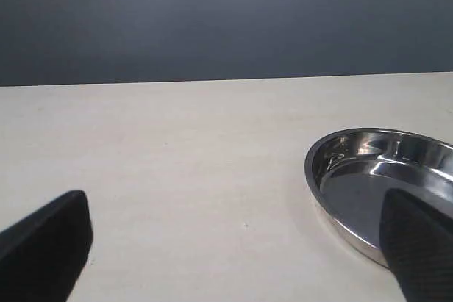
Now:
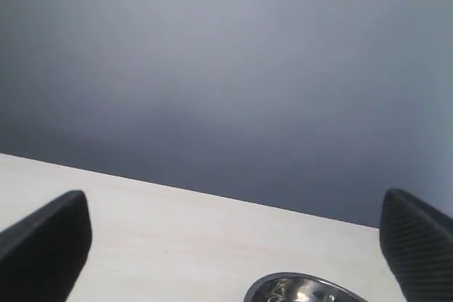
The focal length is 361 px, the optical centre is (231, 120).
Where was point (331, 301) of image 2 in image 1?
[396, 147]
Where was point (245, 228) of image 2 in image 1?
[295, 101]
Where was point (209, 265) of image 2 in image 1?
[264, 141]
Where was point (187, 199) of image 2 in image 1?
[230, 87]
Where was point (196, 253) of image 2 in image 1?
[250, 133]
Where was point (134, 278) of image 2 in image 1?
[195, 165]
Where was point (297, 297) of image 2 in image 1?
[360, 151]
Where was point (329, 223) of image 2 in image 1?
[382, 77]
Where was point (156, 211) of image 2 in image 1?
[201, 105]
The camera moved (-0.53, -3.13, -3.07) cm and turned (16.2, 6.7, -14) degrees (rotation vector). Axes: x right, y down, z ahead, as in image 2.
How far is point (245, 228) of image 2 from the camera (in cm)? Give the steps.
Match in image 1: (295, 101)
Lens distortion: small
Corrected for the turn = (295, 101) rotated by (-16.2, -6.7, 14) degrees = (244, 215)
Parallax in y = 215 - 228 = -13 px
Pixels from centre = 215 - 120 = 95 px
Depth = (focal length * move down - pixels from centre * move ahead) / parallax = (361 * (-3.13) - 95 * (-3.07)) / (-13) = (-1129.93 - (-291.65)) / (-13) = -838.28 / (-13) = 64.5 cm
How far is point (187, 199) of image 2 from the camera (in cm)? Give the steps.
Match in image 1: (230, 87)
Lens distortion: small
Corrected for the turn = (230, 87) rotated by (-16.2, -6.7, 14) degrees = (183, 185)
Parallax in y = 185 - 199 = -14 px
Pixels from centre = 185 - 120 = 65 px
Depth = (focal length * move down - pixels from centre * move ahead) / parallax = (361 * (-3.13) - 65 * (-3.07)) / (-14) = (-1129.93 - (-199.55)) / (-14) = -930.38 / (-14) = 66.5 cm
